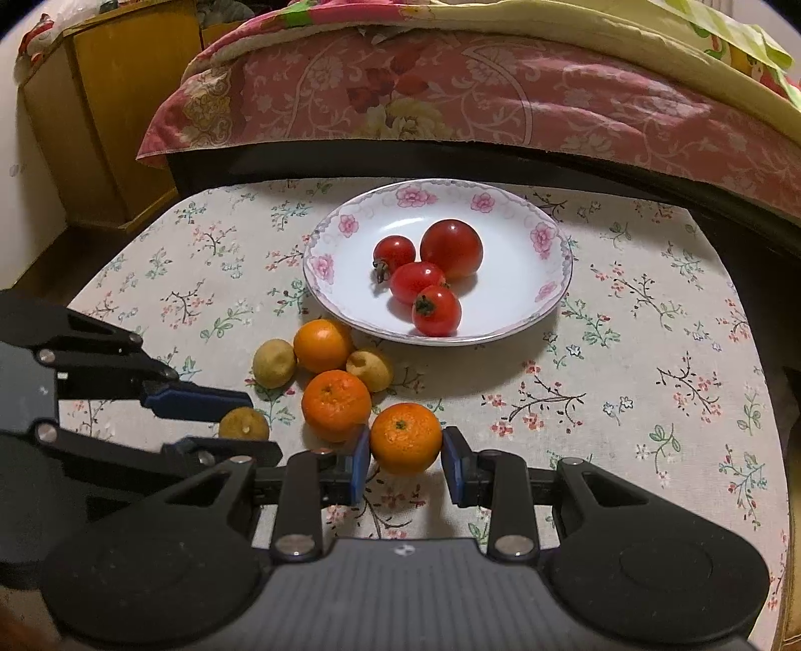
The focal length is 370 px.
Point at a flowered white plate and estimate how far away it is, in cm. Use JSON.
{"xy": [521, 281], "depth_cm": 25.0}
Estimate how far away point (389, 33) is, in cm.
25.6
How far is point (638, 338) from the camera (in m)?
0.223
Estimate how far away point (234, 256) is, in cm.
30.6
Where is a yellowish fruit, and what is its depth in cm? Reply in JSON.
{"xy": [274, 360], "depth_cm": 20.4}
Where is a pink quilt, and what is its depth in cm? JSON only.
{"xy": [432, 84], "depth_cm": 27.8}
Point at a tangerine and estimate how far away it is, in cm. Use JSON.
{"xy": [335, 403], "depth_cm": 17.7}
